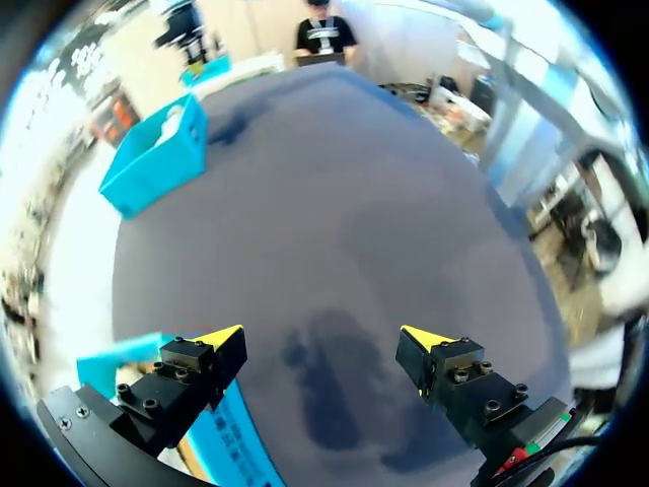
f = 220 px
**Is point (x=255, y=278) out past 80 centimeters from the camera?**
no

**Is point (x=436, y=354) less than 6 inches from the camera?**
yes

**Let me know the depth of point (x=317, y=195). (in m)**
0.393 meters

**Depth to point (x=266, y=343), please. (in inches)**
11.2 inches

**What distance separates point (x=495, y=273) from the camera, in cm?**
29.9 centimeters

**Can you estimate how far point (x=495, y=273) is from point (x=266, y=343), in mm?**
410 millimeters

